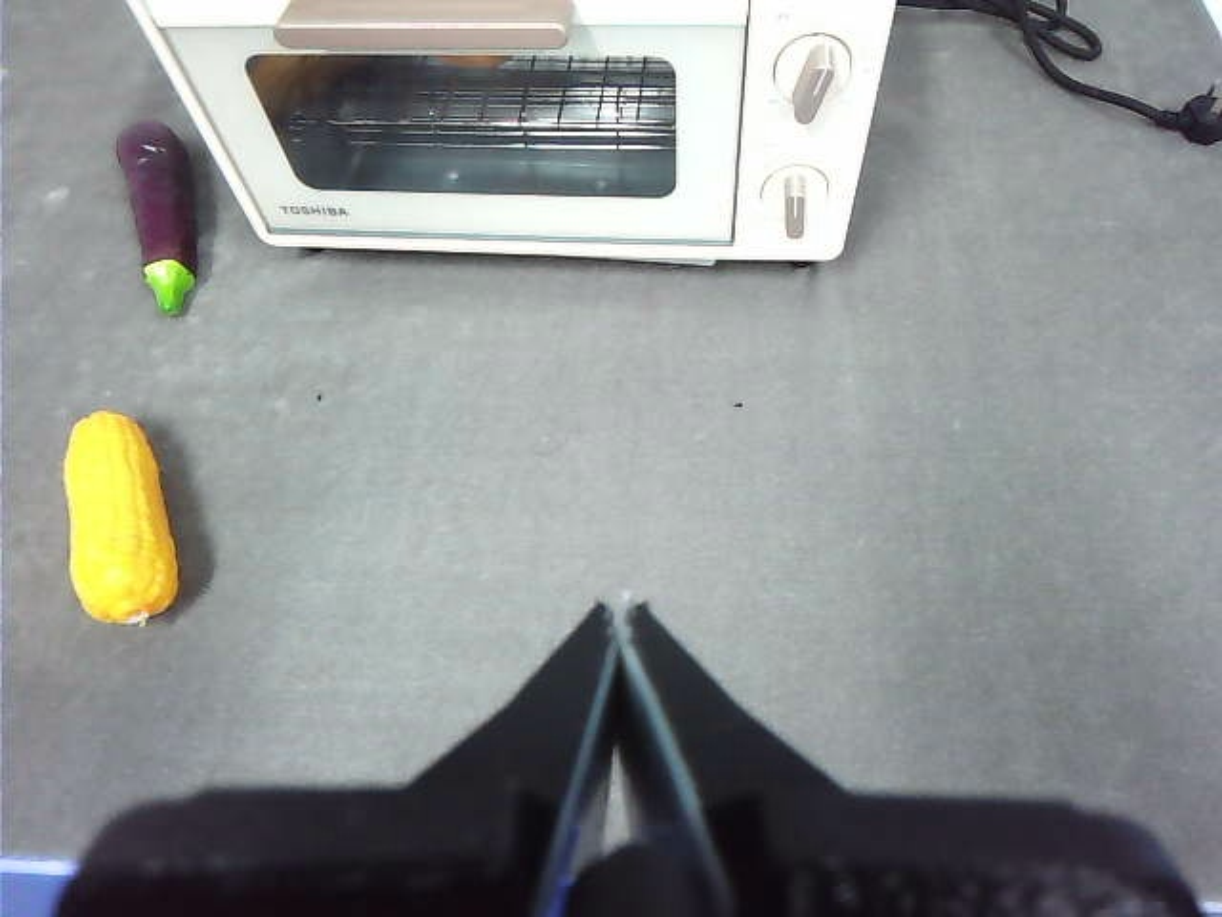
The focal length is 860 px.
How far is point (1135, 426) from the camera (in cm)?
48.2
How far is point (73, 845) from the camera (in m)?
0.39
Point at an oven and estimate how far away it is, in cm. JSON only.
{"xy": [726, 117], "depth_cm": 43.9}
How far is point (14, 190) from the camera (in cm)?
62.0
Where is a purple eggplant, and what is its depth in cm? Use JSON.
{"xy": [159, 193], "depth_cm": 56.8}
